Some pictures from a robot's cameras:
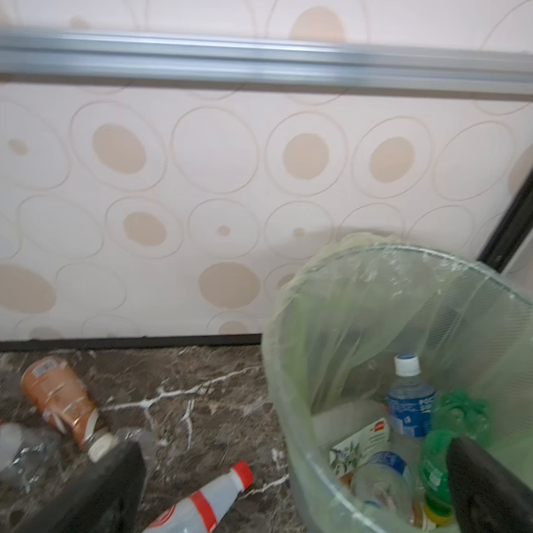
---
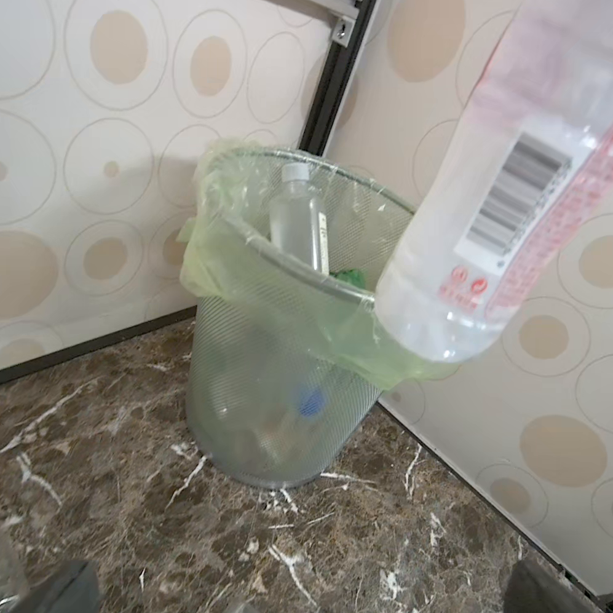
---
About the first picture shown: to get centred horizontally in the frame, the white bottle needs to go left.
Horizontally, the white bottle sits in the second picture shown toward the right.
